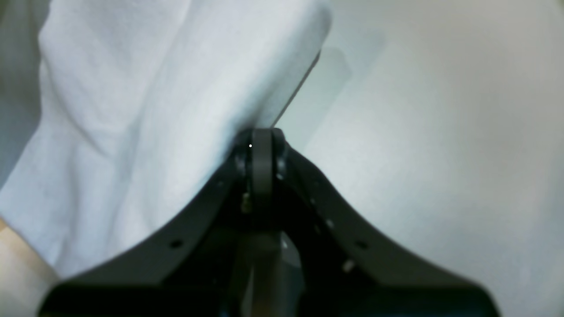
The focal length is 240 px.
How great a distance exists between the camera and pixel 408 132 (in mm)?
123

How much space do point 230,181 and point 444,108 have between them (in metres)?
0.113

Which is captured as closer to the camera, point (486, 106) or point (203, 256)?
point (203, 256)

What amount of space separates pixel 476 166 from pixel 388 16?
0.089 meters

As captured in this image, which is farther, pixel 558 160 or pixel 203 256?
pixel 558 160

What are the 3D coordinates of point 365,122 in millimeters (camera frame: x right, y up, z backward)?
(43, 19, -126)

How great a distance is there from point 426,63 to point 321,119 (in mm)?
61

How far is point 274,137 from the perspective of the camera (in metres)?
0.103

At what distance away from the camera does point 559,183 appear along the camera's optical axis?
0.362ft

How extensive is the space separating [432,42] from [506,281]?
122 millimetres

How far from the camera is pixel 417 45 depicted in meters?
0.126

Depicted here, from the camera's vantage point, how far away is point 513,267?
11.2 centimetres

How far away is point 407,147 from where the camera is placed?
0.123m

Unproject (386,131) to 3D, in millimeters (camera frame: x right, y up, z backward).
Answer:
(54, 14, -124)

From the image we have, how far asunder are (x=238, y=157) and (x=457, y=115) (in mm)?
112

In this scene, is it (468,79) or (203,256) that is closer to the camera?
(203,256)

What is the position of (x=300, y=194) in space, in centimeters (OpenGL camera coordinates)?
(0.6, -1.2, -8.0)

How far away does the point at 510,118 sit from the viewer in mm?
117

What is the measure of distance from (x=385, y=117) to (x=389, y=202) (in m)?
0.044

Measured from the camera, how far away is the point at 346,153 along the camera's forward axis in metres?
0.125

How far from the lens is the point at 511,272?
11.1cm
